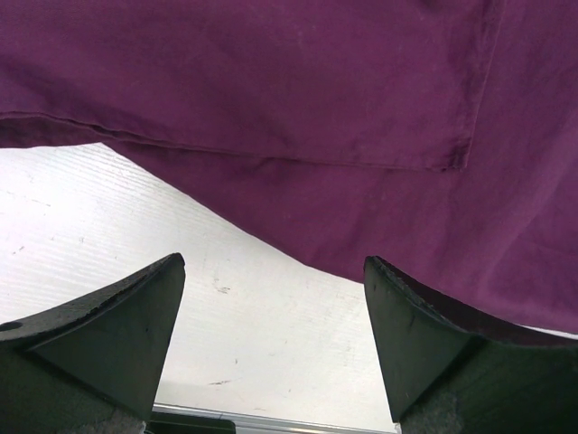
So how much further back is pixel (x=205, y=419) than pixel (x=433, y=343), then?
Pixel (x=205, y=419) sits deeper in the scene than pixel (x=433, y=343), by 268 mm.
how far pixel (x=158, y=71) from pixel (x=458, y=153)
Going straight from pixel (x=158, y=71) to pixel (x=458, y=153) covers 191 mm.
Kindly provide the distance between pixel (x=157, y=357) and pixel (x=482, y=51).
The actual distance between pixel (x=157, y=357) and pixel (x=482, y=51) is close to 246 mm.
